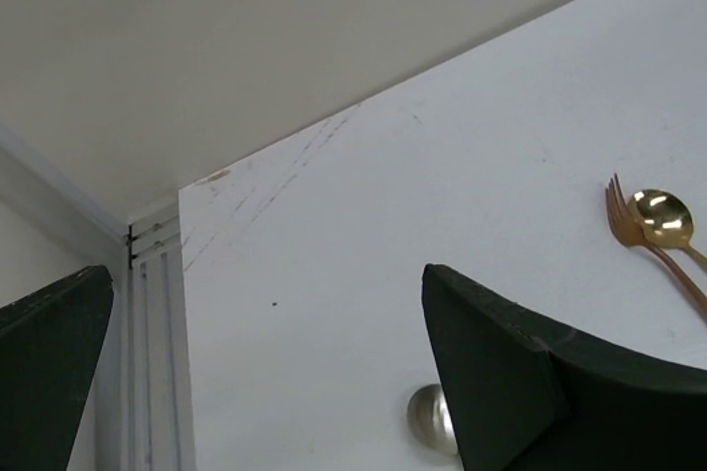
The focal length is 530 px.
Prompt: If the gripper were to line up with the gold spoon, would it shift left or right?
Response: right

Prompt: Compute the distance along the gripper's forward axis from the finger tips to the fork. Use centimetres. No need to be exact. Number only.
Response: 16

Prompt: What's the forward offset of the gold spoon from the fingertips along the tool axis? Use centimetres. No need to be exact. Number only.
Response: 15

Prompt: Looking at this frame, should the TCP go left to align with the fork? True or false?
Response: false

